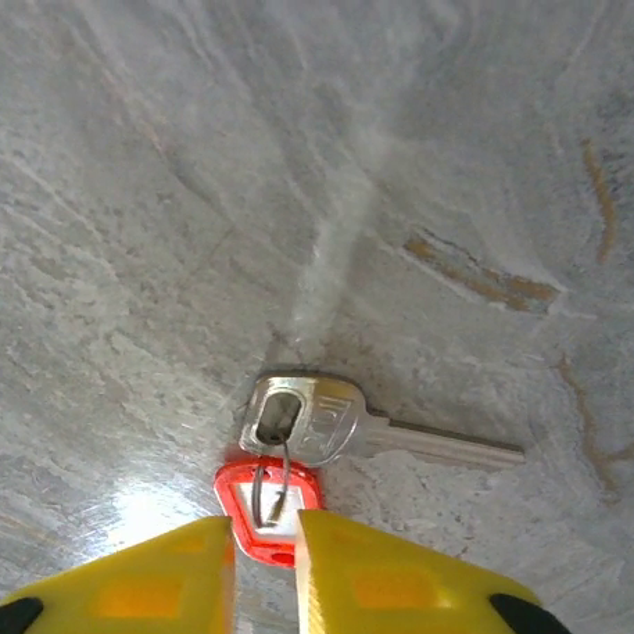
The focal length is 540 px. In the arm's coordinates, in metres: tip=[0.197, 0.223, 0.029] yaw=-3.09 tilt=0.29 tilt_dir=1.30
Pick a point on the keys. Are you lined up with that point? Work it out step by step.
Keys: at (303, 490)
Where the gripper would land: (273, 453)
Error right in the picture ≈ 0.006 m
Error up in the picture ≈ -0.011 m
Picture right, in the arm's axes = (cos(yaw), sin(yaw)) = (cos(-3.09), sin(-3.09)) = (-0.999, -0.052)
Picture up, in the arm's axes = (-sin(yaw), cos(yaw)) = (0.052, -0.999)
Move = error right · picture right + error up · picture up = 0.006 · (-0.999, -0.052) + (-0.011) · (0.052, -0.999) = (-0.007, 0.011) m
Target = tip + move = (0.197, 0.223) + (-0.007, 0.011) = (0.190, 0.234) m
Distance to move = √((-0.007)² + 0.011²) = 0.013 m
Lined up (within 0.02 m)? 0.013 < 0.02, so yes
